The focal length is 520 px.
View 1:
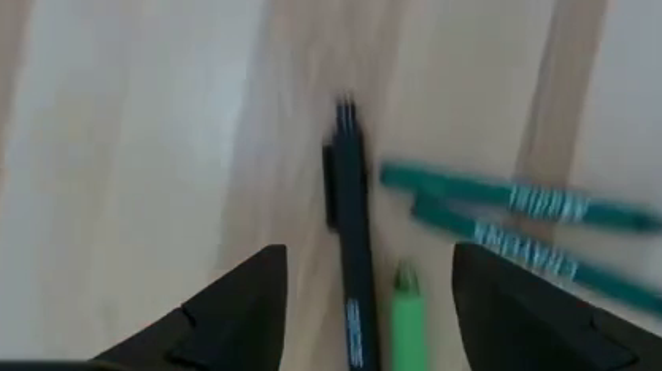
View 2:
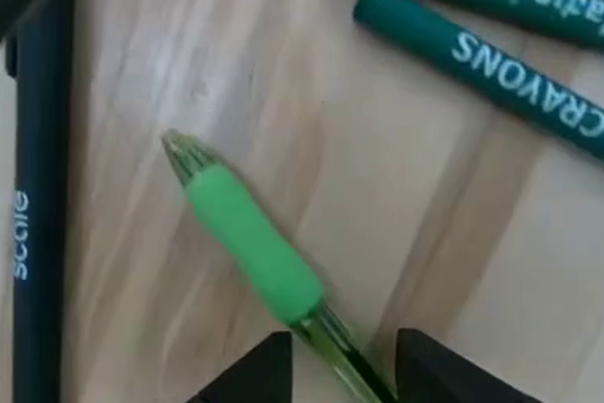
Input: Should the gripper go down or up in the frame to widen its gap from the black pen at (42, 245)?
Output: Down.
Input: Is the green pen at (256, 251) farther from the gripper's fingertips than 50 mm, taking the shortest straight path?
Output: Nope.
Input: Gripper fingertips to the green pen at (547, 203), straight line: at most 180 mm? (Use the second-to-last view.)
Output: Yep.
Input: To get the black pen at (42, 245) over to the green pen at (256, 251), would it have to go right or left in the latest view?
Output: Right.
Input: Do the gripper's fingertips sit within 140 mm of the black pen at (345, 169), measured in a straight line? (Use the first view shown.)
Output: Yep.
